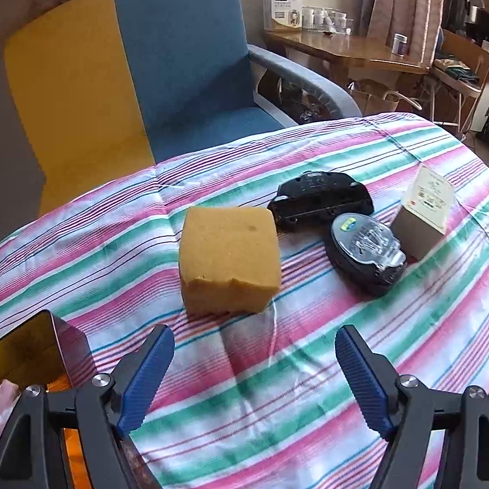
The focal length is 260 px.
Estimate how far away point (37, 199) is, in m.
0.573
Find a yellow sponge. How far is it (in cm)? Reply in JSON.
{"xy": [230, 263], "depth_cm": 16.7}
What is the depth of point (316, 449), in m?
0.144
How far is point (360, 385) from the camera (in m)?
0.078
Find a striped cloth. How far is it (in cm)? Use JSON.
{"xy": [253, 422], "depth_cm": 15.9}
